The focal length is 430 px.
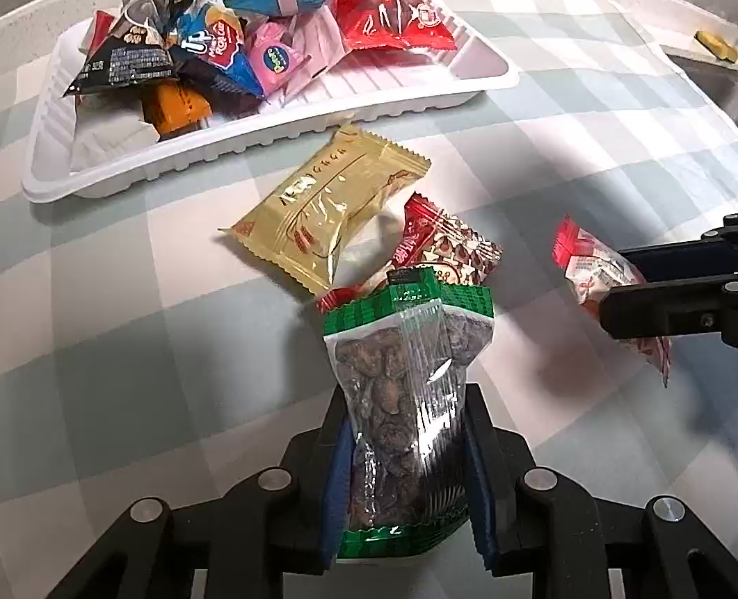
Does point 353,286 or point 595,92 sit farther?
point 595,92

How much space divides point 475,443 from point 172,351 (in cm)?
11.5

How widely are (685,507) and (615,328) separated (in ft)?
0.273

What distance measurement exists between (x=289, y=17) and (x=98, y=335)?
0.210 m

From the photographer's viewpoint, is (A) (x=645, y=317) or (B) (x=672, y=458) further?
(B) (x=672, y=458)

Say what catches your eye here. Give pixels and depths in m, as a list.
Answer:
- red patterned packet (444, 251): 0.163 m
- white tray (257, 123): 0.173 m
- gold packet (329, 206): 0.166 m

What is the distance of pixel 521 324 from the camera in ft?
0.566

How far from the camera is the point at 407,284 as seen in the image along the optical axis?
11.5 centimetres

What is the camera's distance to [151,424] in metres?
0.137

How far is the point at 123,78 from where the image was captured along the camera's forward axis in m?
0.144

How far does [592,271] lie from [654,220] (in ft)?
0.430

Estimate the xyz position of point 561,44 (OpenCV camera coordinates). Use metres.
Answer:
(0.175, -0.239, 0.320)

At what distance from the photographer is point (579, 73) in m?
0.295

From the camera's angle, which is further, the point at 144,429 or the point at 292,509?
the point at 144,429

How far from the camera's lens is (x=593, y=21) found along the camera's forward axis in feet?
1.194

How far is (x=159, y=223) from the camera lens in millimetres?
177

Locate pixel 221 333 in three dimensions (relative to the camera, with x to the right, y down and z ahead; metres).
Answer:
(-0.056, 0.013, 0.157)

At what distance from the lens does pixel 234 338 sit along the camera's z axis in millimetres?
156
